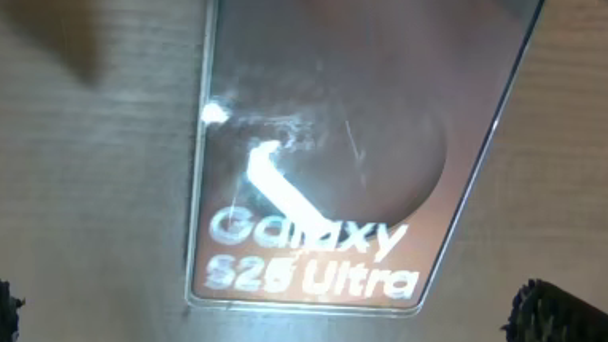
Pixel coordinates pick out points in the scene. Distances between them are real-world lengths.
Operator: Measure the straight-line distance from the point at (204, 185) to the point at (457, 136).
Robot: Approx. 7.0 cm.
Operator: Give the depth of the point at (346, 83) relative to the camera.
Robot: Approx. 12.7 cm.
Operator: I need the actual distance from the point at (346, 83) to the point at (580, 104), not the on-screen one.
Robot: Approx. 7.3 cm.
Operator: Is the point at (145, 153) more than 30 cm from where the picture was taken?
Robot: No.
